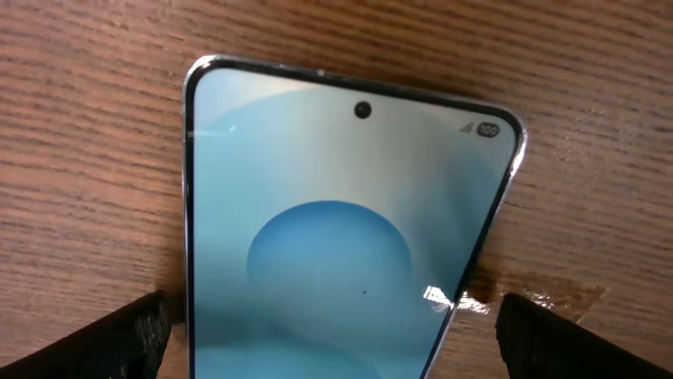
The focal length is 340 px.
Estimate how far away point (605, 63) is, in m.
0.075
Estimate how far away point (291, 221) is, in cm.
8.0
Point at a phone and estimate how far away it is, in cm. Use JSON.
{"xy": [349, 172], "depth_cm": 7.6}
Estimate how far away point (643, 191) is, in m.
0.089
